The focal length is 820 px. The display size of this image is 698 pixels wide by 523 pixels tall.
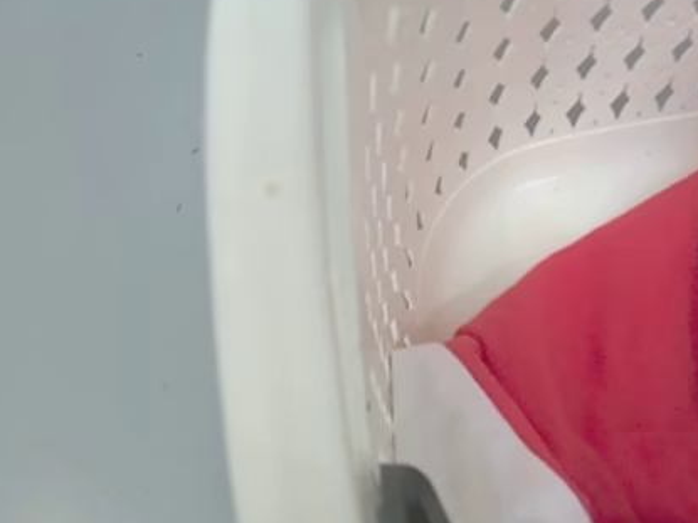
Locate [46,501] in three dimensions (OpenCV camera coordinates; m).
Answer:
(-0.136, 0.107, 0.357)

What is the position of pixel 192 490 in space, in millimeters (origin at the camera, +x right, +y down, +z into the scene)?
(-72, 104, 364)

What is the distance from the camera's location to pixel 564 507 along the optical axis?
16.2cm

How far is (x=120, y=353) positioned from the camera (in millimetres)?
381

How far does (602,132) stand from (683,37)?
1.22 inches

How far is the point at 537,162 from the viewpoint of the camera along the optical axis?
0.230m

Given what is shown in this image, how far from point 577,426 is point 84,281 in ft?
0.898

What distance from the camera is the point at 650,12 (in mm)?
201

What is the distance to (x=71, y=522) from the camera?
1.163 ft

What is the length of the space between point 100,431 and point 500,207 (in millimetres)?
228

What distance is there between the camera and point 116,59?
0.425m

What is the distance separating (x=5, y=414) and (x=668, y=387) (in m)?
0.299

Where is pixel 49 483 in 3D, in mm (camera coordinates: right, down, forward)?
(-135, 99, 359)

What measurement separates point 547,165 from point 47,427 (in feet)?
0.839

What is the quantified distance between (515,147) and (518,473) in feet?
0.314

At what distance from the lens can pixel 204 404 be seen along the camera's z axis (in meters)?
0.376

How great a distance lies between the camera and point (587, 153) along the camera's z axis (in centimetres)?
23.0

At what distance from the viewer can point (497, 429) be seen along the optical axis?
170 mm
